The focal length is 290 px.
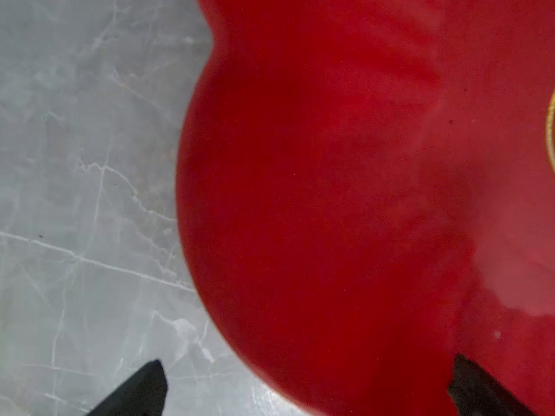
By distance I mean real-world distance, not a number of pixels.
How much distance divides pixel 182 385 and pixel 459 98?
0.567ft

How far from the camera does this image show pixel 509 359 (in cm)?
9.3

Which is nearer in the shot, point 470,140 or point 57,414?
point 470,140

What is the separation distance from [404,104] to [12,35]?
17.3 centimetres

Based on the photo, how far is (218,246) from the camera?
0.245ft

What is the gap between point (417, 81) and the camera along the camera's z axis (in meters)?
0.090

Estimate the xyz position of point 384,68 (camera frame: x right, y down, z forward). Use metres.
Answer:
(0.034, -0.040, 0.089)

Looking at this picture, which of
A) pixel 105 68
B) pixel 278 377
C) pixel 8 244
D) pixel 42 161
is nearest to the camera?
pixel 278 377

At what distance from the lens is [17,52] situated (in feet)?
0.474

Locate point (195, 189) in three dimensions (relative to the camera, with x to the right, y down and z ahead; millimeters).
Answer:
(-19, -4, 71)

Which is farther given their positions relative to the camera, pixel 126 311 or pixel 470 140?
pixel 126 311

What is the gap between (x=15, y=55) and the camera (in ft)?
0.475

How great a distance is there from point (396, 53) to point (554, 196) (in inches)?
2.58

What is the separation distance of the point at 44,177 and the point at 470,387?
0.195 m

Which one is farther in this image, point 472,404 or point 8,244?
point 8,244

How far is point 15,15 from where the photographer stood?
14.1 cm

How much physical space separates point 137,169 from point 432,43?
0.125 m

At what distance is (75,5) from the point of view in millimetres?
130

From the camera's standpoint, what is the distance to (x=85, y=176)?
14.7cm

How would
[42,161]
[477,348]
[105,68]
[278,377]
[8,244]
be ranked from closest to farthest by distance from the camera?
[278,377]
[477,348]
[105,68]
[42,161]
[8,244]

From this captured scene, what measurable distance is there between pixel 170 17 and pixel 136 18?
0.015 metres

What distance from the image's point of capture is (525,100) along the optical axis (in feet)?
0.275

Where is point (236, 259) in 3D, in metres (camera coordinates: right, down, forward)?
(-0.010, 0.012, 0.076)
